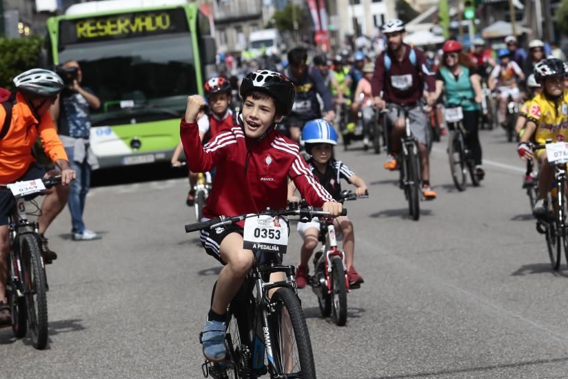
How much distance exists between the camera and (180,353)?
7.72 metres

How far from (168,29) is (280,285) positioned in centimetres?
1760

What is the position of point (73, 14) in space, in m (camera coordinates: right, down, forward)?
(-3.54, -2.93, 22.40)

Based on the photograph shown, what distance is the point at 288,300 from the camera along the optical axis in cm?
511

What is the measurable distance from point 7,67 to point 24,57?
4.74 ft

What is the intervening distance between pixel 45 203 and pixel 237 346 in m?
4.01

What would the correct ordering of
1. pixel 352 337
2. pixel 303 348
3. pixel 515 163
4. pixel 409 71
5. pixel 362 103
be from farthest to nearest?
pixel 362 103
pixel 515 163
pixel 409 71
pixel 352 337
pixel 303 348

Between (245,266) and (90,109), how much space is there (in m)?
16.7

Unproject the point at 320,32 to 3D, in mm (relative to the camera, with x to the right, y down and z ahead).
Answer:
(2155, -9184, 78085)

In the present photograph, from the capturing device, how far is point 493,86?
2413 cm

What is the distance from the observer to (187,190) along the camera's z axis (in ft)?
64.6

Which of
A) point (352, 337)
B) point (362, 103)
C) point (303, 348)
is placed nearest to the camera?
point (303, 348)

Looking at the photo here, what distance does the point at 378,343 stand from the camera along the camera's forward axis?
761cm

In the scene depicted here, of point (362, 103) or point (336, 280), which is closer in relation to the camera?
point (336, 280)

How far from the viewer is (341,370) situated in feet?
22.8

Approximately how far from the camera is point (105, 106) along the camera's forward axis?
21.9 meters

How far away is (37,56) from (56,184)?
1700 cm

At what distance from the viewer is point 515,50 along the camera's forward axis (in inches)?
968

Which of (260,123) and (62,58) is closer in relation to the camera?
(260,123)

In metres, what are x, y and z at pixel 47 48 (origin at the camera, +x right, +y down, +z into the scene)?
(-3.97, -2.36, 22.34)

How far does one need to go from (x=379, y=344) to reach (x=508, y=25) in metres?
58.1

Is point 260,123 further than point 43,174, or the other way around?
point 43,174

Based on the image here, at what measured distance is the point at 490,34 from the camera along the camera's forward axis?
6289 centimetres
